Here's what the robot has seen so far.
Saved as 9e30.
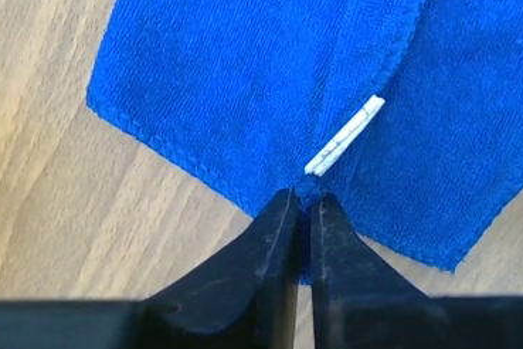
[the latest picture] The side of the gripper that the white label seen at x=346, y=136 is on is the right.
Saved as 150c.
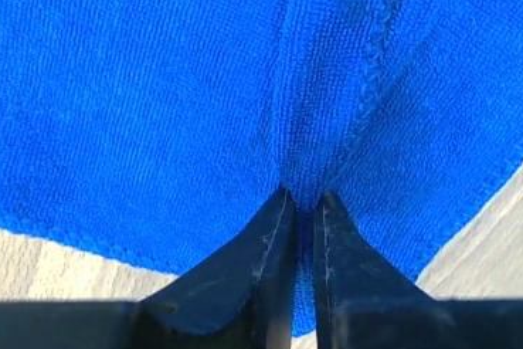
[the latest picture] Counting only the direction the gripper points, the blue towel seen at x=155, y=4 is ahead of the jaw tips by 25mm.
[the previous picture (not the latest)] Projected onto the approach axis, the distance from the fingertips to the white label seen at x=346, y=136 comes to 21mm.
